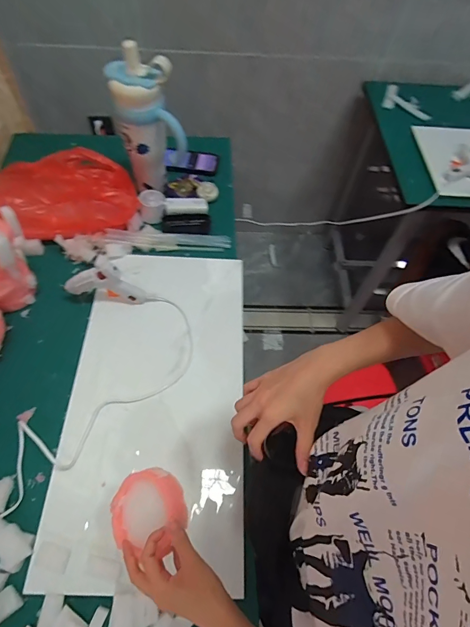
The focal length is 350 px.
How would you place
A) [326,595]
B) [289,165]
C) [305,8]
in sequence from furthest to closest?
[289,165] → [305,8] → [326,595]

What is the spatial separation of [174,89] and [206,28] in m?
0.248

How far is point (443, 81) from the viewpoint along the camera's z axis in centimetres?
134.9

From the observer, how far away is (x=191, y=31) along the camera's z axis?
1.082 meters

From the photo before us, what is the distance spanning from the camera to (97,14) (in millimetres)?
1050

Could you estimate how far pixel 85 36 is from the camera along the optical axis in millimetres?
1089

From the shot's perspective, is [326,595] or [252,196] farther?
[252,196]

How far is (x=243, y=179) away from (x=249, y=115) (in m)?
0.332

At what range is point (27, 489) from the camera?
1.692ft

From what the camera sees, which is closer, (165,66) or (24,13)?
(165,66)

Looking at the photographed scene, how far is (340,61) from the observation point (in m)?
1.191

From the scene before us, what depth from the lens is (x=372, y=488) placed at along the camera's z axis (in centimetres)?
25.8

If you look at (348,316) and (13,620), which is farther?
(348,316)

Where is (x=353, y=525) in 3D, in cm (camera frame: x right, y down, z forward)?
(9.4, 16.9, 27.6)

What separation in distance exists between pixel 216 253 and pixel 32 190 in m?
0.412

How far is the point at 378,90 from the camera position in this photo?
1159 millimetres

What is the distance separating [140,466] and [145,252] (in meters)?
0.442

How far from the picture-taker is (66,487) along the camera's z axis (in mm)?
506

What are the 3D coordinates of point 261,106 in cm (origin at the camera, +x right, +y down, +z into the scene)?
(9.2, -75.9, 133.1)

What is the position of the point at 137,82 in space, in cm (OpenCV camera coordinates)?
(-18.1, -42.4, 65.7)

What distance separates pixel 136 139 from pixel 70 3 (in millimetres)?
656

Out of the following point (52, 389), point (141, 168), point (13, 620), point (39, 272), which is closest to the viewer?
point (13, 620)

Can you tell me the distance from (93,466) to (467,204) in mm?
1054
